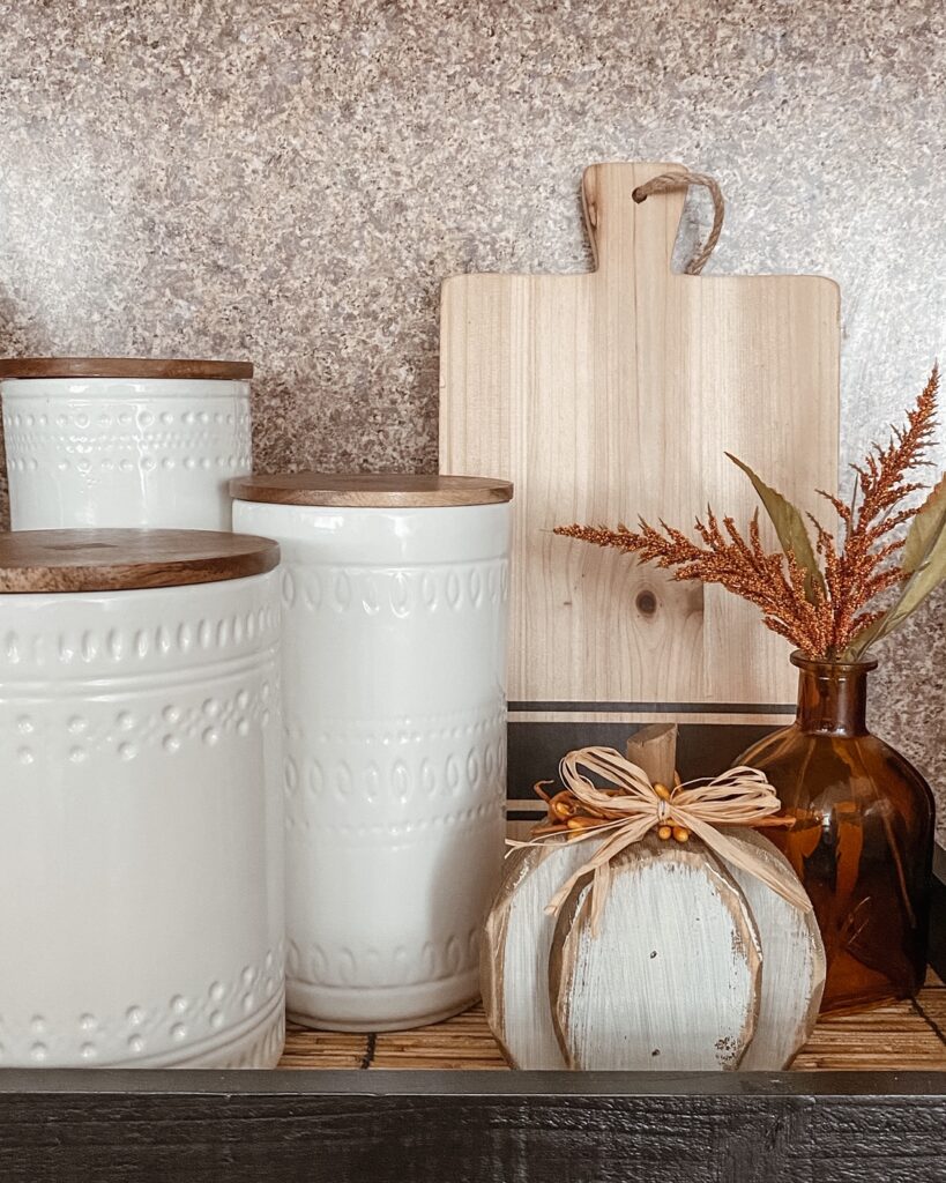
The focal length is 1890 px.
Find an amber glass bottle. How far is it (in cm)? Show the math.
Location: (853, 834)
Edge pixels: (810, 660), (888, 997)
Apparent size = sqrt((888 - 810)^2 + (997 - 660)^2) = 346 px
Physical size: about 14.8 cm
Distance = focal length * physical size / apparent size = 1890 * 14.8 / 346 = 80.8 cm
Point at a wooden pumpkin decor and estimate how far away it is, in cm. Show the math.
Location: (652, 924)
Edge pixels: (500, 888), (822, 967)
Apparent size = sqrt((822 - 500)^2 + (967 - 888)^2) = 332 px
Physical size: about 12.8 cm
Distance = focal length * physical size / apparent size = 1890 * 12.8 / 332 = 72.9 cm
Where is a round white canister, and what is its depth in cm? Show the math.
Location: (387, 734)
Edge pixels: (387, 478), (392, 1027)
Apparent size = sqrt((392 - 387)^2 + (1027 - 478)^2) = 549 px
Physical size: about 22.7 cm
Distance = focal length * physical size / apparent size = 1890 * 22.7 / 549 = 78.1 cm
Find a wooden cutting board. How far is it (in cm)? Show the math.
Location: (639, 447)
Edge pixels: (619, 745), (634, 163)
Apparent size = sqrt((634 - 619)^2 + (745 - 163)^2) = 582 px
Physical size: about 29.0 cm
Distance = focal length * physical size / apparent size = 1890 * 29.0 / 582 = 94.2 cm
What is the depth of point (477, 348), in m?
0.934
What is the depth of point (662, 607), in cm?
94.5
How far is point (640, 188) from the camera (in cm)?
92.9
